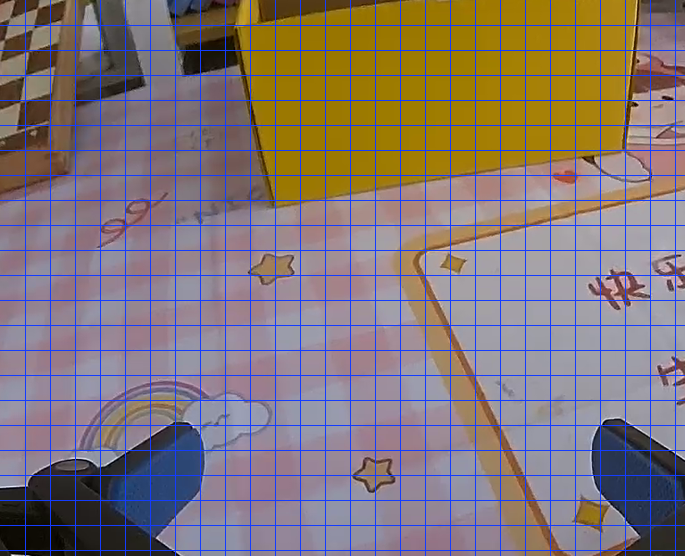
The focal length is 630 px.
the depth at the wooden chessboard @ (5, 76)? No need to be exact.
The camera is 47 cm from the wooden chessboard @ (5, 76).

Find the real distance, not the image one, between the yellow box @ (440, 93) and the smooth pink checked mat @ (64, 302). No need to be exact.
My estimate is 25 cm.

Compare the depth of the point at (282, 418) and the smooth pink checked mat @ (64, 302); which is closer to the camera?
The point at (282, 418) sits closer.

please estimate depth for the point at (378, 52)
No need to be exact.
That's 33 cm.

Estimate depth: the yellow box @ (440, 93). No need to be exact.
It's about 35 cm away.

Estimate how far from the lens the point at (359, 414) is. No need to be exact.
I'd say 26 cm.

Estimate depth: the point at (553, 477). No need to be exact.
Its depth is about 22 cm.

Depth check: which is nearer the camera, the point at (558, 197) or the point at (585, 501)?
I'd say the point at (585, 501).

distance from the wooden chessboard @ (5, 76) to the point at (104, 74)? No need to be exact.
That's roughly 19 cm.

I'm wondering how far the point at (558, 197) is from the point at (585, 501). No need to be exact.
The distance is about 20 cm.

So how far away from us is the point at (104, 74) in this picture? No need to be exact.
That's 65 cm.

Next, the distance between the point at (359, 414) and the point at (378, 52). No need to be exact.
They're about 19 cm apart.

